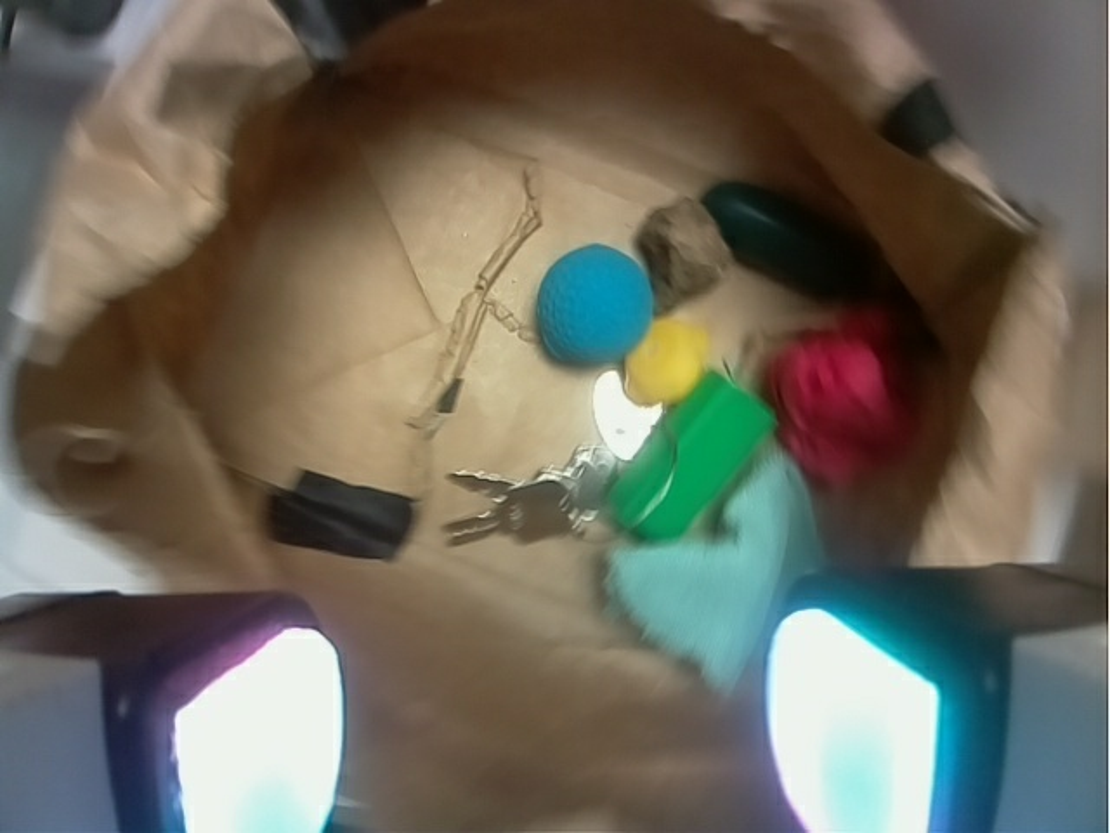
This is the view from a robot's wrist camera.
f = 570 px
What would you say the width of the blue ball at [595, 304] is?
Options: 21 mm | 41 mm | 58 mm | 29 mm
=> 41 mm
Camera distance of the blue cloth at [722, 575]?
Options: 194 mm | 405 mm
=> 194 mm
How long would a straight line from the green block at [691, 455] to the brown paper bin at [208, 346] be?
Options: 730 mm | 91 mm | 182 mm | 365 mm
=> 182 mm
